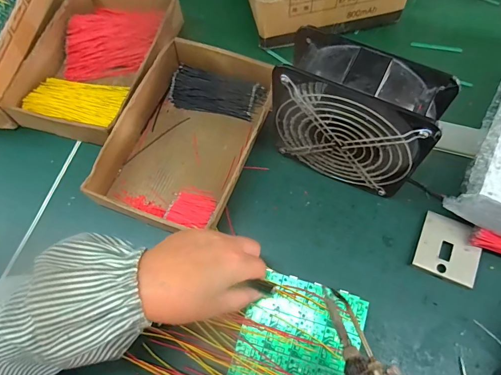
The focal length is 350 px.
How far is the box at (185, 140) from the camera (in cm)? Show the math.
Edges: (219, 48), (142, 220)
Actual size ~ 22.4 cm
Size in pixels = sqrt((219 - 142)**2 + (220 - 48)**2) = 188 px
Depth = focal length * actual size / size in pixels = 350 * 22.4 / 188 = 41.7 cm
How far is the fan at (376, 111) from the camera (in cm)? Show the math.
Edges: (271, 78), (440, 138)
Actual size ~ 18.1 cm
Size in pixels = sqrt((440 - 271)**2 + (138 - 78)**2) = 179 px
Depth = focal length * actual size / size in pixels = 350 * 18.1 / 179 = 35.4 cm
